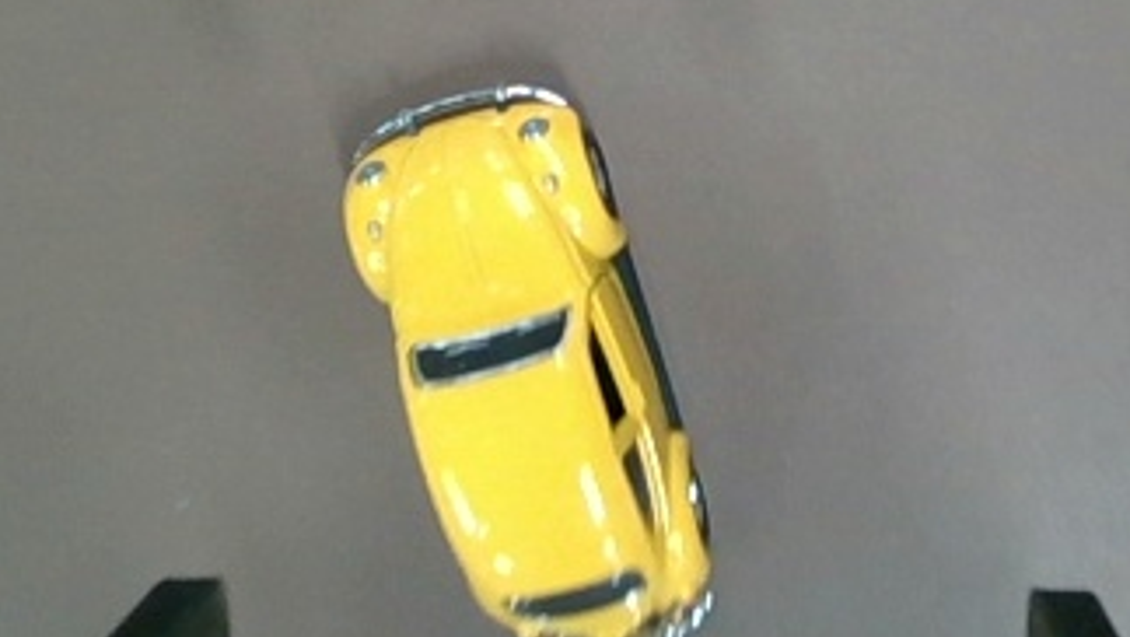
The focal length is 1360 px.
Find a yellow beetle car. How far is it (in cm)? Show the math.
Position in the image: (533, 386)
Endpoints: (407, 417), (657, 337)
Size in pixels = √((657 − 407)² + (417 − 337)²) = 262 px
Actual size ≈ 4.9 cm
Depth = focal length × actual size / size in pixels = 1360 × 4.9 / 262 = 25.4 cm
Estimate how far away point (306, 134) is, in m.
0.260
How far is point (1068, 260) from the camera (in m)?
0.260
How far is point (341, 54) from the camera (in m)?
0.257
